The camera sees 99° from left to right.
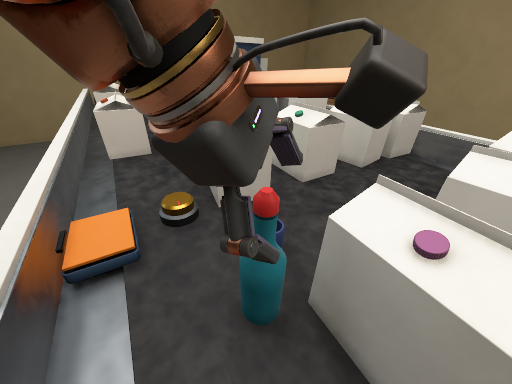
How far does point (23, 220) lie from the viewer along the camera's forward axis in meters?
0.421

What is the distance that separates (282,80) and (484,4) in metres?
4.616

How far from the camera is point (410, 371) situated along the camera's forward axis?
0.254 metres

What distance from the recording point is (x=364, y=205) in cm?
31.3

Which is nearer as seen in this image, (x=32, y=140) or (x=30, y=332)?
(x=30, y=332)

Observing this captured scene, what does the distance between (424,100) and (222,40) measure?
184.98 inches

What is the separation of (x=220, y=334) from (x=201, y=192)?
482mm

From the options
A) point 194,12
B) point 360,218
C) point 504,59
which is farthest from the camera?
point 504,59

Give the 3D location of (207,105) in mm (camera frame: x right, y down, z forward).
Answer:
(-22, -40, 101)

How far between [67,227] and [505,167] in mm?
1003

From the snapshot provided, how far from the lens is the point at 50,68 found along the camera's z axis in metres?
3.374

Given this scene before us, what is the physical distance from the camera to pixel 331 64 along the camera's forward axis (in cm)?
491.0

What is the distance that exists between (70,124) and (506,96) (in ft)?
15.027

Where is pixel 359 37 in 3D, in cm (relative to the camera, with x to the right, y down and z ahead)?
(200.3, -299.0, 424.0)

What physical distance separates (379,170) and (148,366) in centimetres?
101.1

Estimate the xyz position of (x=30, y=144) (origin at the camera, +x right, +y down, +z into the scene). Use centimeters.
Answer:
(-370.1, -78.0, 359.7)

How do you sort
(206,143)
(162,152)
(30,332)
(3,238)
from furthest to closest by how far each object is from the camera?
(3,238), (30,332), (162,152), (206,143)

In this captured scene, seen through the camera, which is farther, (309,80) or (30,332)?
(30,332)

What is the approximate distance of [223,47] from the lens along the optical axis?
0.315ft

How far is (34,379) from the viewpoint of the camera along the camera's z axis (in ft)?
1.001

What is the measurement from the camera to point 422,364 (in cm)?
23.8

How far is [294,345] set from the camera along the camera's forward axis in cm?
36.3

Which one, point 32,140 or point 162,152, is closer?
point 162,152
